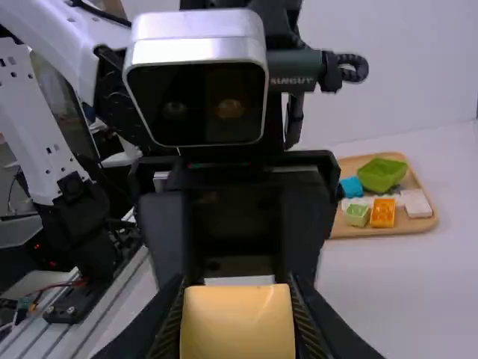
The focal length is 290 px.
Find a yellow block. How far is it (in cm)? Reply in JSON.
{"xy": [229, 321], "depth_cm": 8.0}
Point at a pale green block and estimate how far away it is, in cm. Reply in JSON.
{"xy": [357, 213], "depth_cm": 45.9}
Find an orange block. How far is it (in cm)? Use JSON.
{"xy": [382, 217], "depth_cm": 44.1}
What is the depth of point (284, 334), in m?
0.079
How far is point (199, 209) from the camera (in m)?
0.134
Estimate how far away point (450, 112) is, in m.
0.689
